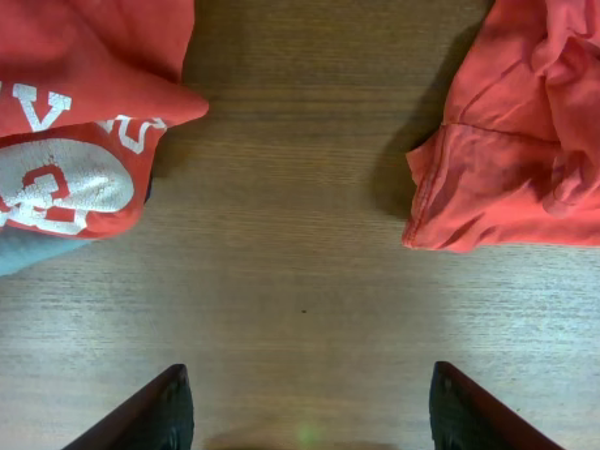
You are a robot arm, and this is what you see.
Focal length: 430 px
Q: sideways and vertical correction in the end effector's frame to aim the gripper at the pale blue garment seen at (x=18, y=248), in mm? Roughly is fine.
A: left: 161 millimeters and down: 35 millimeters
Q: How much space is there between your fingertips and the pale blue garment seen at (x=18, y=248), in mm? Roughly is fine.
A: 210 millimeters
